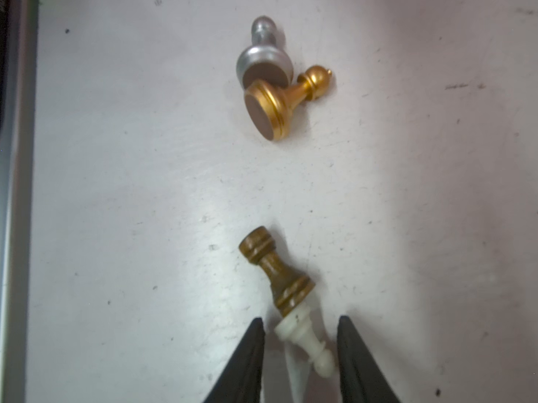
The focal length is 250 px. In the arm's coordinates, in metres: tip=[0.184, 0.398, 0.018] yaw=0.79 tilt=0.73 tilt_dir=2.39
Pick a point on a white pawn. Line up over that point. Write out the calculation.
White pawn: at (305, 338)
Spot straight below the gripper: (304, 329)
Offset right in the image: about 0.001 m
Offset up in the image: about -0.001 m
Image right, in the arm's axes = (cos(yaw), sin(yaw)) = (cos(0.79), sin(0.79)) = (0.704, 0.710)
Image up, in the arm's axes = (-sin(yaw), cos(yaw)) = (-0.710, 0.704)
Move = offset right * image right + offset up * image up = 0.001 * (0.704, 0.710) + (-0.001) * (-0.710, 0.704) = (0.001, 0.000) m
New position = tip + move = (0.184, 0.398) + (0.001, 0.000) = (0.185, 0.398) m
Length of the move = sqrt(0.001^2 + 0.000^2) = 0.001 m
Lined up already (within 0.02 m)? 0.001 < 0.02, so yes
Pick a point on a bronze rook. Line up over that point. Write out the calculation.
Bronze rook: at (273, 271)
Spot straight below the gripper: (304, 329)
Offset right in the image: about -0.012 m
Offset up in the image: about 0.021 m
Image right, in the arm's axes = (cos(yaw), sin(yaw)) = (cos(0.79), sin(0.79)) = (0.704, 0.710)
Image up, in the arm's axes = (-sin(yaw), cos(yaw)) = (-0.710, 0.704)
Move = offset right * image right + offset up * image up = -0.012 * (0.704, 0.710) + 0.021 * (-0.710, 0.704) = (-0.023, 0.006) m
New position = tip + move = (0.184, 0.398) + (-0.023, 0.006) = (0.161, 0.404) m
Length of the move = sqrt((-0.023)^2 + 0.006^2) = 0.024 m
Lined up already (within 0.02 m)? 0.024 >= 0.02, so no
